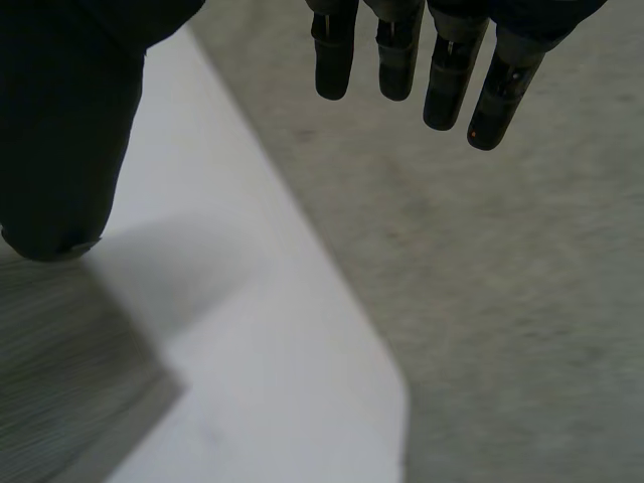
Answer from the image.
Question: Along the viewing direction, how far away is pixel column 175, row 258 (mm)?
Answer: 338 mm

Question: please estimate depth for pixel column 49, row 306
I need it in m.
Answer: 0.230 m

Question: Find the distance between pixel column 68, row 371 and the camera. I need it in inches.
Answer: 8.8 in

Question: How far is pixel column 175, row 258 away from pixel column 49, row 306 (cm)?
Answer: 11.6 cm

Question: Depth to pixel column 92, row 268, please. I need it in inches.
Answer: 10.4 in

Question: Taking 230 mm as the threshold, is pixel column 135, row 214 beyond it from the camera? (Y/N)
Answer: Y

